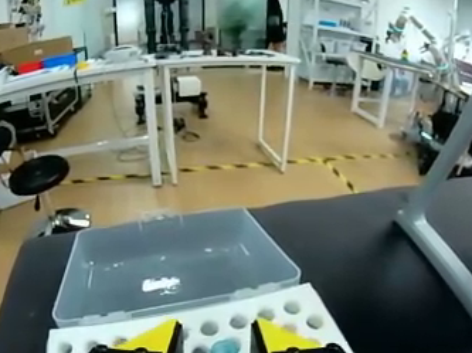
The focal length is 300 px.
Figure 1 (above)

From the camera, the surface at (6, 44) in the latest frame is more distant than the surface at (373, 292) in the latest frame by 1.81 meters.
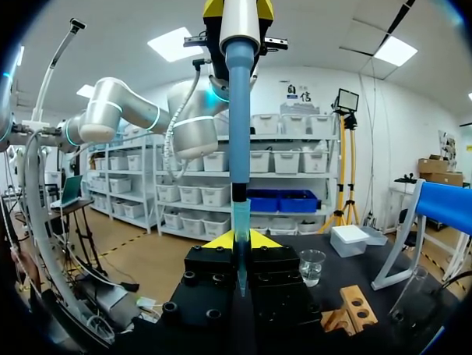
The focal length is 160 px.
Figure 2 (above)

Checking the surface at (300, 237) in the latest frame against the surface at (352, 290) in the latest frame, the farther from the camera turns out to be the surface at (300, 237) in the latest frame.
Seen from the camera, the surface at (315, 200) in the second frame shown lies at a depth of 1.59 meters.
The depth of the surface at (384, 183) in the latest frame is 1.80 meters.
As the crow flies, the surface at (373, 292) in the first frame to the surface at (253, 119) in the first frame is 2.73 meters.
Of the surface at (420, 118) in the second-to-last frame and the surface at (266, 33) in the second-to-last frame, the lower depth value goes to the surface at (420, 118) in the second-to-last frame.
